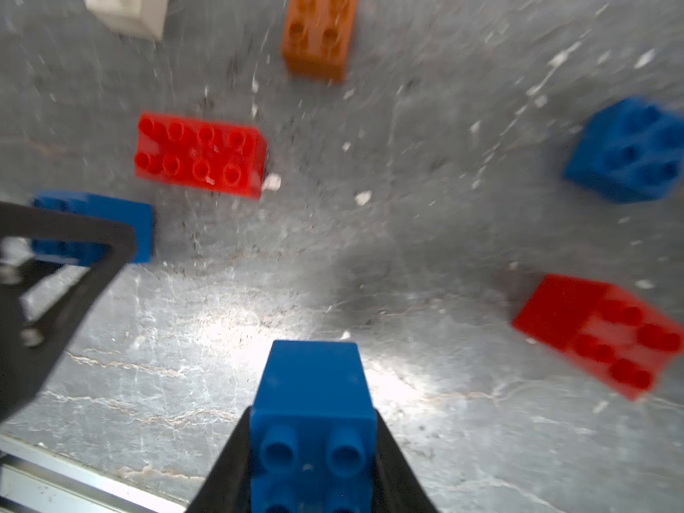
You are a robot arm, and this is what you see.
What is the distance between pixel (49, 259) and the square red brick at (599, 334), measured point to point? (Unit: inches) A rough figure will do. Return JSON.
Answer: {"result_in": 9}
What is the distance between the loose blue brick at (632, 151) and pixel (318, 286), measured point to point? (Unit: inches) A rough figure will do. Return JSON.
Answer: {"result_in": 6}
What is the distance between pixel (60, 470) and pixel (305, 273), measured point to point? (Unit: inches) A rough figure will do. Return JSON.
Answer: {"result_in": 8}
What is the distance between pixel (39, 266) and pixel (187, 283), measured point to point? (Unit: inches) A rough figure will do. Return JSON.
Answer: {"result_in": 3}
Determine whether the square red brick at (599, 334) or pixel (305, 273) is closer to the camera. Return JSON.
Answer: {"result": "square red brick at (599, 334)"}
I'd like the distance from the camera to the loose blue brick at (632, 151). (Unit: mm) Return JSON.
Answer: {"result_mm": 135}
